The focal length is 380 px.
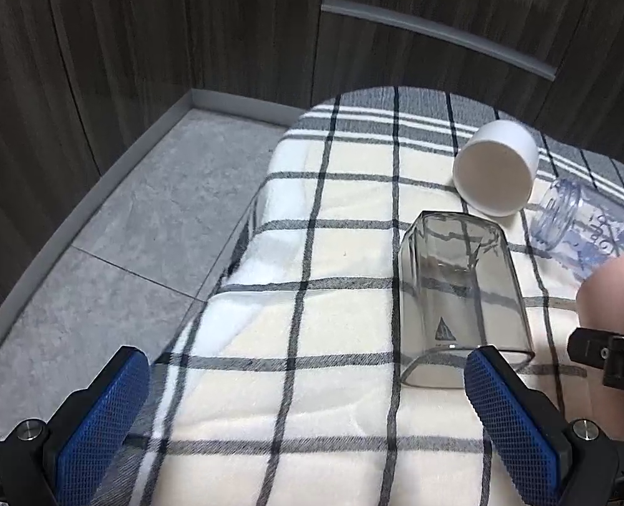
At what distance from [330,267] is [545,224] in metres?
0.18

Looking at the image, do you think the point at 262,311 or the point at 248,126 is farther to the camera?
the point at 248,126

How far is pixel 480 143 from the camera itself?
0.870ft

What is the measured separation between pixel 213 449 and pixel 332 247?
0.499 ft

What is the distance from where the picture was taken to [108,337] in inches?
27.40

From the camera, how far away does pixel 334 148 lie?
33.0 centimetres

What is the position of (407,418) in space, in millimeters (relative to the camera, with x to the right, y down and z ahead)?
(53, 93, 195)

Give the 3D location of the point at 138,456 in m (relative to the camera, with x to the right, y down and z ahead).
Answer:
(-0.091, 0.108, 0.166)

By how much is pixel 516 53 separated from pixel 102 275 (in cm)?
108.8

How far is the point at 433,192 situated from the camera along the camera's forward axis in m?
0.31

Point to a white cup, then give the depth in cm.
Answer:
(496, 177), 27.3 cm

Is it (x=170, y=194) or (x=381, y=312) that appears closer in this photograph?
(x=381, y=312)

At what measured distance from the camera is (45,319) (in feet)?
2.26

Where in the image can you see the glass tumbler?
[462, 305]

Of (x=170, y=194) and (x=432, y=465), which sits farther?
(x=170, y=194)

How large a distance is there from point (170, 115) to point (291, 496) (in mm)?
1102

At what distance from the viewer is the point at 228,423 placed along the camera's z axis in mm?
185

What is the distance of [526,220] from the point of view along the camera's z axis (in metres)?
0.30

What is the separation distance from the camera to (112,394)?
0.08m
